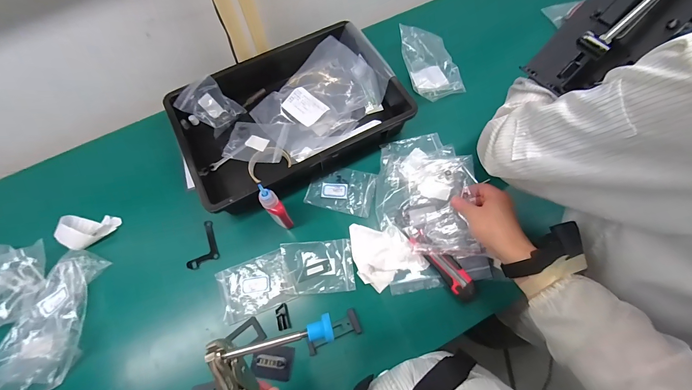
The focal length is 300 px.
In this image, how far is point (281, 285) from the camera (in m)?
0.539

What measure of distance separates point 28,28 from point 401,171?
2.845 feet

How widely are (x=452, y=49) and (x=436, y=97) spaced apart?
512 mm

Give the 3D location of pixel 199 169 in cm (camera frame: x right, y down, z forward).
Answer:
(-29.8, -5.2, 60.9)

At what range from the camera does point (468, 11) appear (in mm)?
1001

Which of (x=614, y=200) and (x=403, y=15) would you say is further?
(x=403, y=15)

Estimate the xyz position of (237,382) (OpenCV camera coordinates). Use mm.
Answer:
(-124, 211, 342)

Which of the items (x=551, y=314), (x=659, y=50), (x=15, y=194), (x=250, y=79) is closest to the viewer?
(x=659, y=50)

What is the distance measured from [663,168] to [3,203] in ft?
3.204

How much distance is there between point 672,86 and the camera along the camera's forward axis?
25.1cm

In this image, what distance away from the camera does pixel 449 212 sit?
0.553 metres

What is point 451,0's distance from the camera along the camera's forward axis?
100.6 cm

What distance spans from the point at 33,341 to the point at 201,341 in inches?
10.78

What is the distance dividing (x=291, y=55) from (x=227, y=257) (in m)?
0.515

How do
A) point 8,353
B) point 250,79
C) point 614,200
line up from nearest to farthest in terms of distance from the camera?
point 614,200 < point 8,353 < point 250,79

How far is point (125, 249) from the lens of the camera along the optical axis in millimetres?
578

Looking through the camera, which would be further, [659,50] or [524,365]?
[524,365]

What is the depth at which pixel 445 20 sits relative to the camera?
1.033 meters

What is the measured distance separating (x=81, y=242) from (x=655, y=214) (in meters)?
0.854

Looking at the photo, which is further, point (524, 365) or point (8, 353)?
point (524, 365)

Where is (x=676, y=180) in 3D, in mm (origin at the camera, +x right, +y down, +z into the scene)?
(300, -14, 277)

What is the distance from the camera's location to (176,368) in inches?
20.00

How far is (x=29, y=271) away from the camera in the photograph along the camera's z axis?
56.3cm
